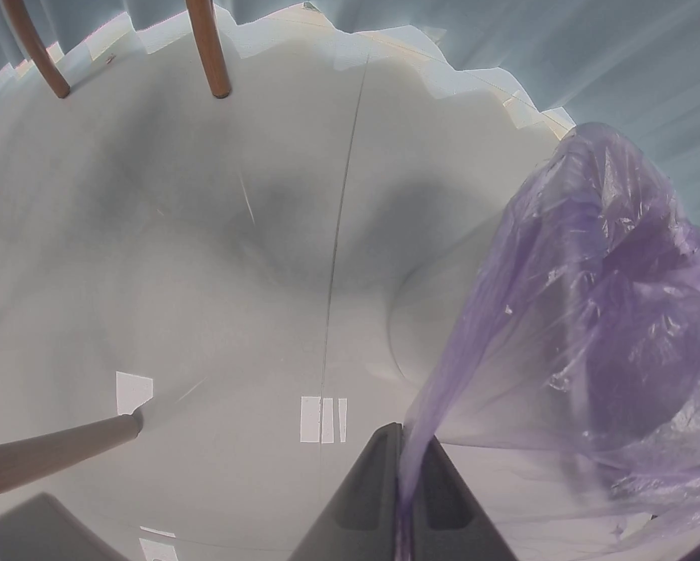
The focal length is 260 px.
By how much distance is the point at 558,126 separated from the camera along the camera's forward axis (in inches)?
17.39

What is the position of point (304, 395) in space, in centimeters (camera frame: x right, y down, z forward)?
(-5.0, 11.8, 25.8)

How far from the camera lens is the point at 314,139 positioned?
0.31m

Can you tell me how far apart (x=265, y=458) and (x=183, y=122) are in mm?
410

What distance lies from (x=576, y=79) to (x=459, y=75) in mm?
227

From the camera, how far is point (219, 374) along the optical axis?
250mm

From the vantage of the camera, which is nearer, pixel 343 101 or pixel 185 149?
pixel 185 149

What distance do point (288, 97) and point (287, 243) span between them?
8.38 inches

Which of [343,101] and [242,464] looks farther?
[343,101]

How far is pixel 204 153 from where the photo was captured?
0.941ft

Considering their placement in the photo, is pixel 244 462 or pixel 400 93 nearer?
pixel 244 462

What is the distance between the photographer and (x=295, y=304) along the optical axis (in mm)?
276

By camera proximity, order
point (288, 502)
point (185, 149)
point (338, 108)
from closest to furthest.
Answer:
point (288, 502)
point (185, 149)
point (338, 108)

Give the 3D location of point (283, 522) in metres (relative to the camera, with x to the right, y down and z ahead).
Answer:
(-0.084, 0.257, 0.216)

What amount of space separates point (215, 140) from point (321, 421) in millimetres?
350

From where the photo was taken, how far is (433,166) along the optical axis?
338 millimetres

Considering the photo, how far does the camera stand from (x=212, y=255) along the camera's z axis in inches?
10.66

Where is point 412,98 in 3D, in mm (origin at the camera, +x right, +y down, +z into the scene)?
(88, -291, 357)

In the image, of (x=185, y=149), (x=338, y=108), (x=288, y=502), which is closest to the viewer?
(x=288, y=502)

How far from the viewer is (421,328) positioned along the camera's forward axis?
28.7 cm

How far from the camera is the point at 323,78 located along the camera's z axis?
33.5cm

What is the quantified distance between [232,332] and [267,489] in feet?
0.56

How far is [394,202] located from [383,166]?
0.05m
